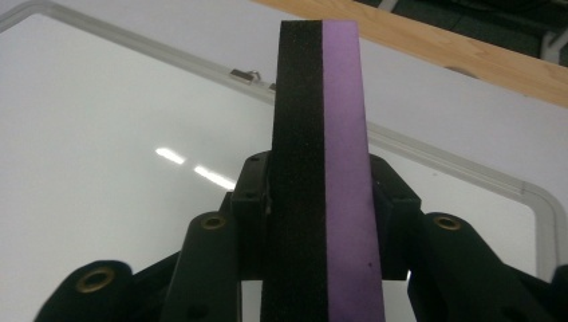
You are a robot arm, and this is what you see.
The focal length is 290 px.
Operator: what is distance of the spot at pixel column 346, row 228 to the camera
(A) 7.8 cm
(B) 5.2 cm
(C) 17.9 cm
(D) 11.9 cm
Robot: A
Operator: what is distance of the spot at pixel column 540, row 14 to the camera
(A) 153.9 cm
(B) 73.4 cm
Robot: A
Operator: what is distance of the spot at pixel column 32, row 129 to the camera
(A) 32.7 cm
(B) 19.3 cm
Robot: B
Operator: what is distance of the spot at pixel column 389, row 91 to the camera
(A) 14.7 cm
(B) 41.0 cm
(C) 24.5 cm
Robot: C
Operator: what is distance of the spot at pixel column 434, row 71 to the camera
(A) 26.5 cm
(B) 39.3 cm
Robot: A
